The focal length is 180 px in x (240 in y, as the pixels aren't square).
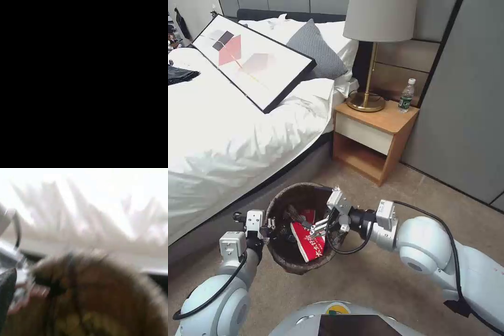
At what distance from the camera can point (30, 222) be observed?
52.5 centimetres

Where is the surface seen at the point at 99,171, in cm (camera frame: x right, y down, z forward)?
(3.5, -13.6, 42.0)

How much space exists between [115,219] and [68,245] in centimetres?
14.8

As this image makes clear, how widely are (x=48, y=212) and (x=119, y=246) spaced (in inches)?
7.96

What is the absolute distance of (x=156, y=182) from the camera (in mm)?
390

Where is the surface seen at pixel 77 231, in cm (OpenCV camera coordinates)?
(-1.6, -3.9, 47.9)

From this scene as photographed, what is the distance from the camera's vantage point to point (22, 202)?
511 mm

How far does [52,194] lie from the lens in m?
0.473

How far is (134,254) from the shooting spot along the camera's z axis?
17.60 inches

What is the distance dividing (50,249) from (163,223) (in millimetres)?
314

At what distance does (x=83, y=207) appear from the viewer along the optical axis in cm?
45.1

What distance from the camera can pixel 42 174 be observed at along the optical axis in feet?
1.537

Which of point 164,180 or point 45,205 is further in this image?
point 45,205

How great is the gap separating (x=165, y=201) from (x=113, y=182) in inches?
4.42

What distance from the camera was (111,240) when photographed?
452mm

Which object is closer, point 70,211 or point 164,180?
point 164,180

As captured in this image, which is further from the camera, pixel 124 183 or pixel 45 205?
pixel 45 205

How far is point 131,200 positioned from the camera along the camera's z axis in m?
0.408

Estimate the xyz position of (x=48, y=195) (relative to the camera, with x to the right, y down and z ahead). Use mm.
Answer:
(-93, -110, 478)

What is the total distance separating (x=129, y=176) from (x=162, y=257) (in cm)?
15.8
